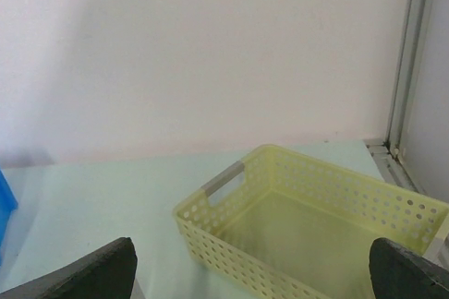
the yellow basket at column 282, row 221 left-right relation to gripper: Right
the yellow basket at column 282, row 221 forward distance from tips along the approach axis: 262 mm
